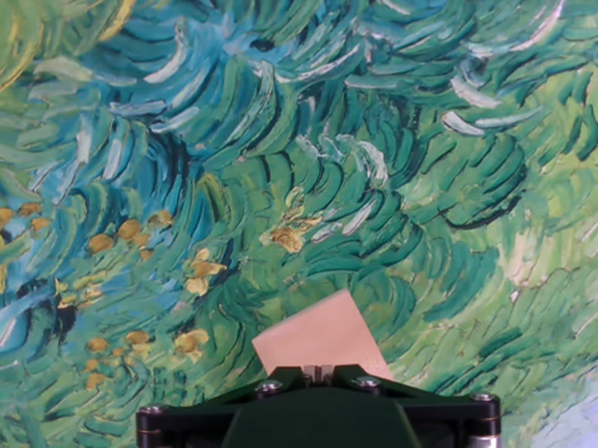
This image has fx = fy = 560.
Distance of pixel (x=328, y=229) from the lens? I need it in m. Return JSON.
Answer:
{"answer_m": 0.373}
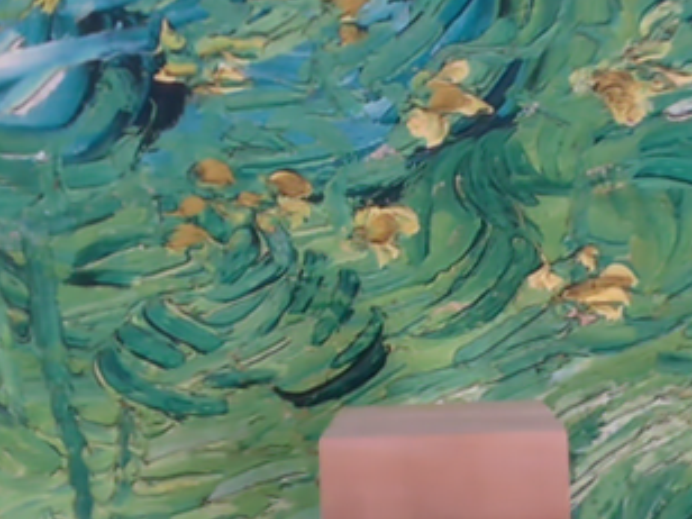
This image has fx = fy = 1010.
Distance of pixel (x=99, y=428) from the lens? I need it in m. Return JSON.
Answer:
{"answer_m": 0.354}
